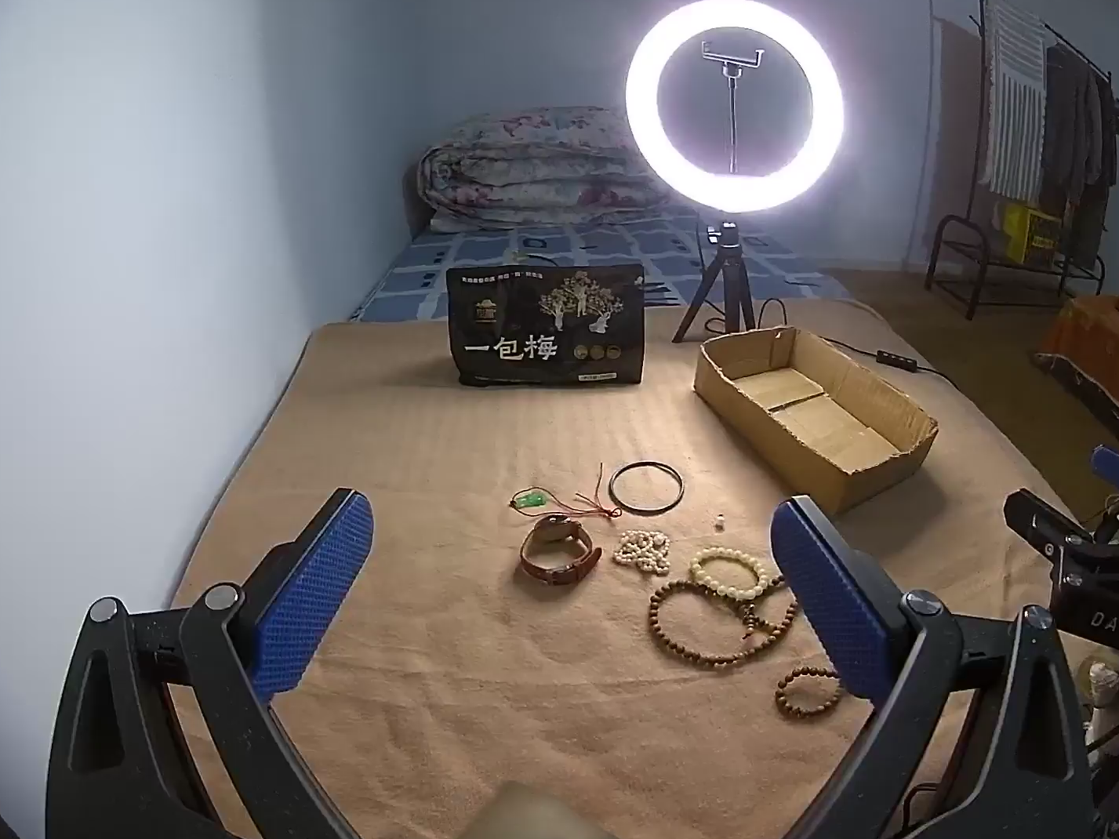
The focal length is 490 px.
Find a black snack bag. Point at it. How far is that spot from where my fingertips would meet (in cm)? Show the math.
Where the fingertips would meet: at (566, 485), depth ≈ 13.1 cm
Black snack bag: at (519, 322), depth ≈ 56.7 cm
Forward = object depth − fingertip depth = 56.7 − 13.1 = 43.6 cm
Right of the fingertips ≈ -5.6 cm
Down from the fingertips ≈ -7.8 cm
Total distance = √(forward² + right² + down²) = √(43.6² + (-5.6)² + (-7.8)²) = 44.6 cm
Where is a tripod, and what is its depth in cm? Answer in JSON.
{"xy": [737, 297], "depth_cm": 57.6}
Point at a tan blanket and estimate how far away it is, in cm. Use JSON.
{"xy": [458, 676], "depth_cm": 27.5}
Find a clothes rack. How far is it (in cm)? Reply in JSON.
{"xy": [964, 223], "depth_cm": 141.0}
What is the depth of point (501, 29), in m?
1.365
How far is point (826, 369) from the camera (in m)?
0.545
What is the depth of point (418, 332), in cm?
71.7
